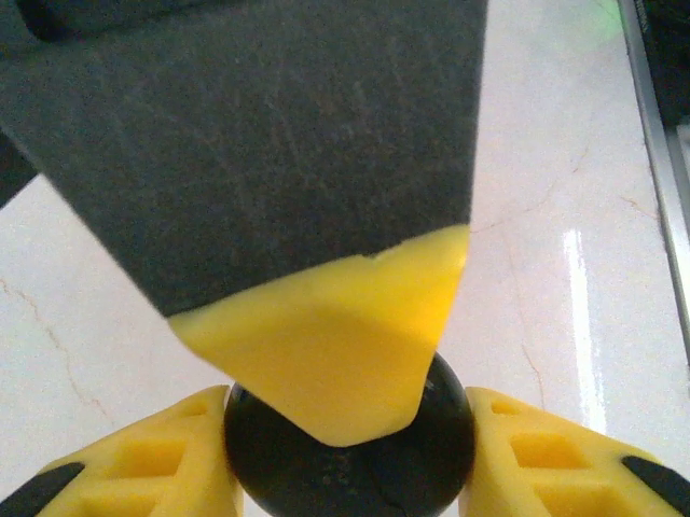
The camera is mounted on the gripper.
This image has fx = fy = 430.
[request] I need to know which is nearer the camera, point <566, 443> or point <502, 225>.
[reply] It's point <566, 443>.
[request] The round black case at <346, 481> is how far from the camera in millimeters? Roughly is fine.
[reply] Its depth is about 74 mm.
[request] How far is point <63, 475> from where the picture was taken in millimeters? Roughly is fine.
[reply] The camera is 61 mm from point <63, 475>.
[request] camera distance: point <609, 217> less than point <364, 408>? Return a boolean.
[reply] false
[request] which is deeper point <671, 453> or point <283, 488>
[reply] Point <671, 453> sits farther back.
[request] How far is point <502, 225> to the round black case at <346, 481> in millimeters? Roughly is fine.
[reply] Somewhere around 231 mm.
